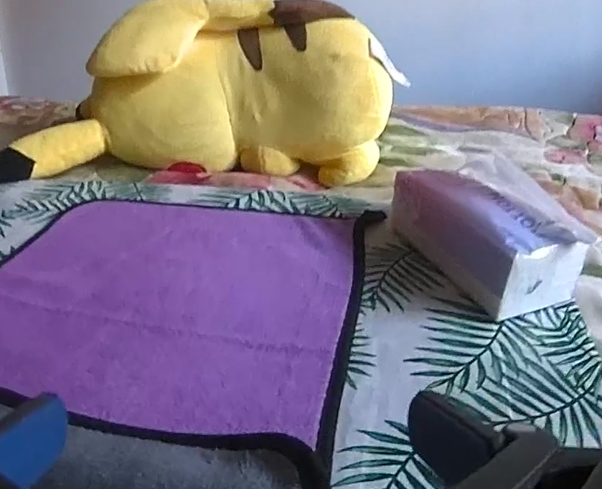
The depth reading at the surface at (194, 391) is 270 mm.
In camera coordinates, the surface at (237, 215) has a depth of 462 mm.
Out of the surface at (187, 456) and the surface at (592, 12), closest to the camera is the surface at (187, 456).
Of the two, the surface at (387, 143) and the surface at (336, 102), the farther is the surface at (387, 143).
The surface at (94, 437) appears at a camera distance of 227 mm.
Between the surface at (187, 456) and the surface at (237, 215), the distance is 271 mm.
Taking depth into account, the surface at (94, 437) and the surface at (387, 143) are 583 mm apart.
